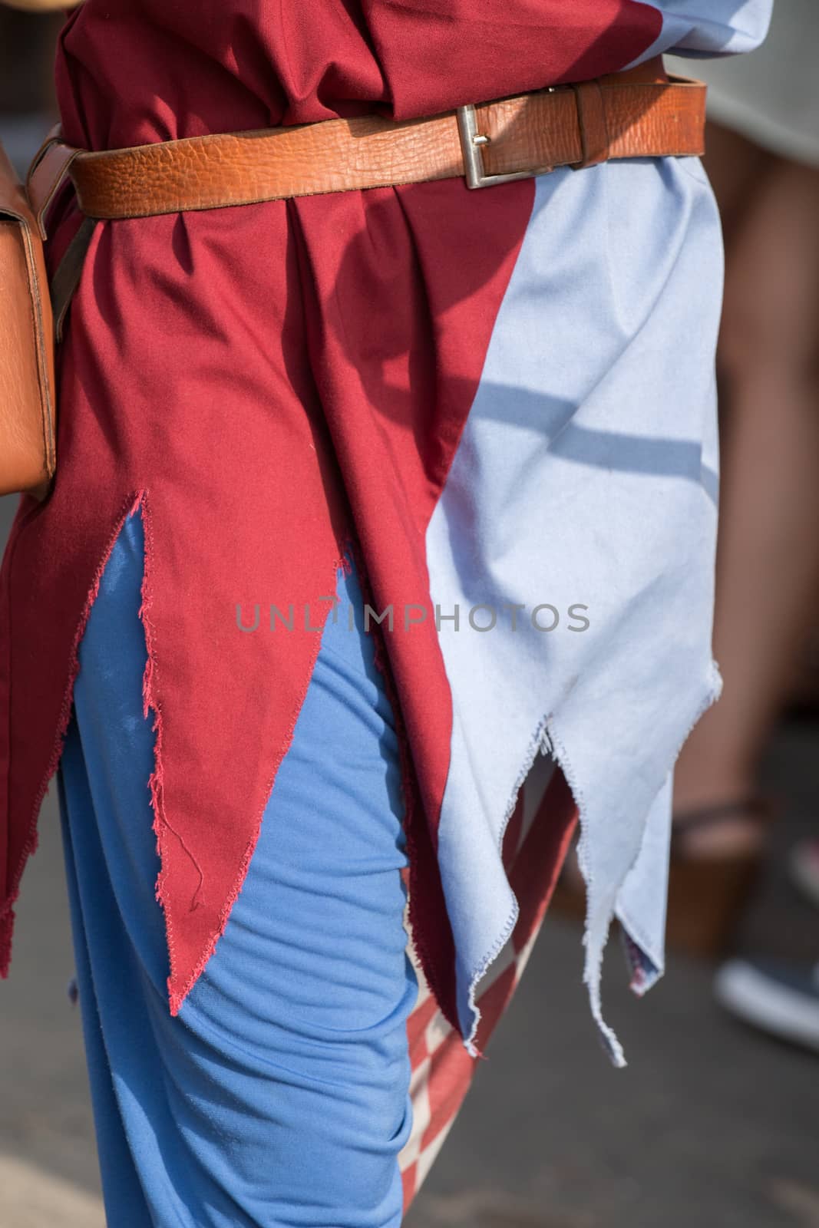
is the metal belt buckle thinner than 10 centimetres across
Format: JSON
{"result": true}
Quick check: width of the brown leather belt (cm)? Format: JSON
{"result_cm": 4}
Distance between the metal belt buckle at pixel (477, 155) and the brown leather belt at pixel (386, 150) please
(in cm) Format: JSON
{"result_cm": 5}
